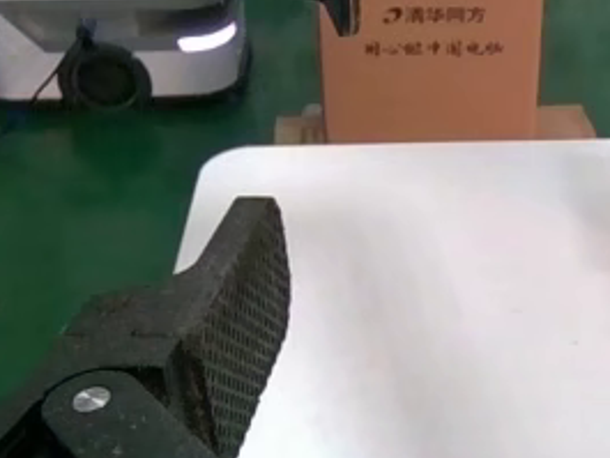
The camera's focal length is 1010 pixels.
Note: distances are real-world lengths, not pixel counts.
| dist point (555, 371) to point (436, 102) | 97.5 cm |
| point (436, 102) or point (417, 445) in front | point (417, 445) |
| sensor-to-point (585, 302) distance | 76.7 cm |
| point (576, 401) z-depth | 69.0 cm |
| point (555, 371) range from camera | 71.7 cm |
